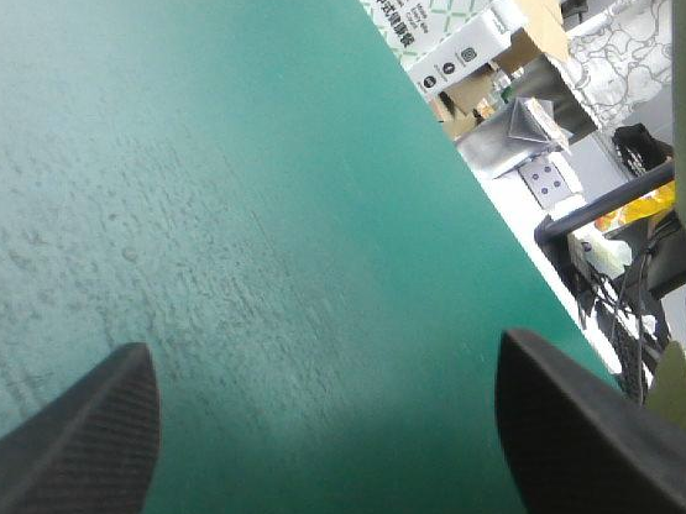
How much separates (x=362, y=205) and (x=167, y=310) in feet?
0.865

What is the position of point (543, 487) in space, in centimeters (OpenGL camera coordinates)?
(3.2, -3.7, -10.3)

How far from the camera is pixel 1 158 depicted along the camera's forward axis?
29.6 cm

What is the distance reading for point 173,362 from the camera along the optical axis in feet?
1.033

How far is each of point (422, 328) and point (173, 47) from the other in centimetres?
30.0

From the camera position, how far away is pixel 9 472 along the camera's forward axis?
0.253 feet

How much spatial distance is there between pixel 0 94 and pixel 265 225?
181mm

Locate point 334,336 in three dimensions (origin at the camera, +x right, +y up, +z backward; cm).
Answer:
(-0.6, -5.5, -42.4)

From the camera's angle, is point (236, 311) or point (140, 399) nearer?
point (140, 399)

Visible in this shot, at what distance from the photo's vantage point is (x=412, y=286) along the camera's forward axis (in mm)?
546

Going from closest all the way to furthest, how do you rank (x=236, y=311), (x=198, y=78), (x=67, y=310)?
(x=67, y=310) < (x=236, y=311) < (x=198, y=78)

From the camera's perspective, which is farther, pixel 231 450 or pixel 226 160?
pixel 226 160

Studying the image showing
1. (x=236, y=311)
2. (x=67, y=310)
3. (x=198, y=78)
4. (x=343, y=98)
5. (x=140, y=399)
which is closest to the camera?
(x=140, y=399)

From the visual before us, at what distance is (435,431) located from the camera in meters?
0.459

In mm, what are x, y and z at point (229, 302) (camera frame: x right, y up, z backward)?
(-68, -27, -365)

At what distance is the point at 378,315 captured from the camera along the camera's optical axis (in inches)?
18.91

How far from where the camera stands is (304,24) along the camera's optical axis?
66.3cm

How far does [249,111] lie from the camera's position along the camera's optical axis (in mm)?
489

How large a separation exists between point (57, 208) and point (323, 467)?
0.667 feet

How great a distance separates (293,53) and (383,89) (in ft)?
0.551

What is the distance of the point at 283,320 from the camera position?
1.289 ft

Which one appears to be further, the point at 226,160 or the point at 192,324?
the point at 226,160

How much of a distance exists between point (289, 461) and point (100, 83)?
0.255 meters
